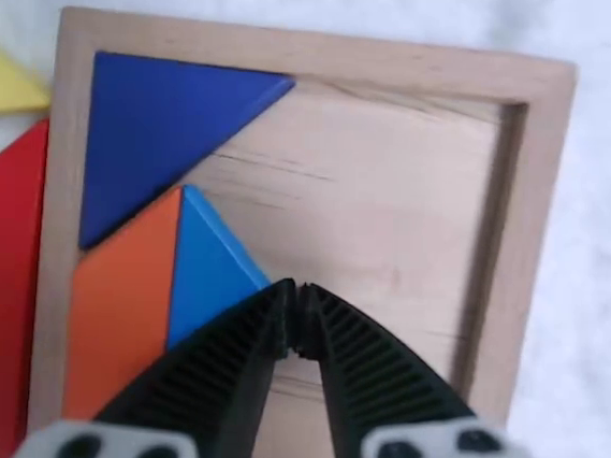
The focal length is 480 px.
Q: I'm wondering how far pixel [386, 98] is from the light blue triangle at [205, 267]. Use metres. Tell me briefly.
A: Straight line: 0.063 meters.
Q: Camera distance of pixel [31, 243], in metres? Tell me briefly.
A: 0.128 meters or so.
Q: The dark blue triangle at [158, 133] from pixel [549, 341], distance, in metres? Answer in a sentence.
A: I'd say 0.111 meters.
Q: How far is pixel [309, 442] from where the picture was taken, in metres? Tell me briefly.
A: 0.138 meters or so.
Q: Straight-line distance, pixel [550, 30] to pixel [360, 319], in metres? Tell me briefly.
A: Around 0.081 meters, point to point.
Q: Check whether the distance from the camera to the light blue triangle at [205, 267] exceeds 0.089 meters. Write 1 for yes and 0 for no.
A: 1
